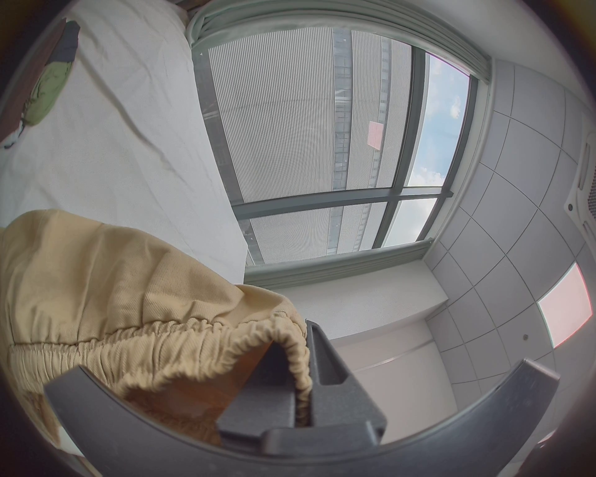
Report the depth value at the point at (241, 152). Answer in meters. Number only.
1.103
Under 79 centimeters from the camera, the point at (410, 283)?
nope
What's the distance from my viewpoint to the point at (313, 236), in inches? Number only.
66.5
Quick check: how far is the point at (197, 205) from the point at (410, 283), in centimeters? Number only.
256.7
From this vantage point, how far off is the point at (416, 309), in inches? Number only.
66.2
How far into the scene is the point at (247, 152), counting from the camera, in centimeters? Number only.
111.2
